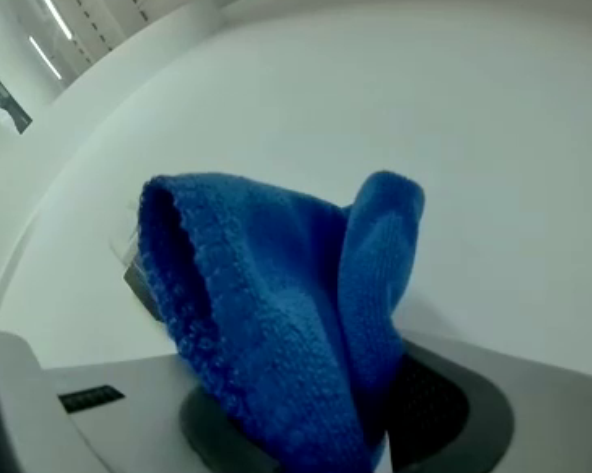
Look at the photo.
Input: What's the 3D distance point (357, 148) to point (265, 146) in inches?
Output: 4.4 inches
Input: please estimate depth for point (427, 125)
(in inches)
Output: 6.1 inches
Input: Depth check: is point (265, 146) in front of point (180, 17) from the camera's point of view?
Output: Yes
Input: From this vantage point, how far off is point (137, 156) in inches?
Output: 18.2 inches
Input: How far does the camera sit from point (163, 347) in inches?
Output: 6.9 inches
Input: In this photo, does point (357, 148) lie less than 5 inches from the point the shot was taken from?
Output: No
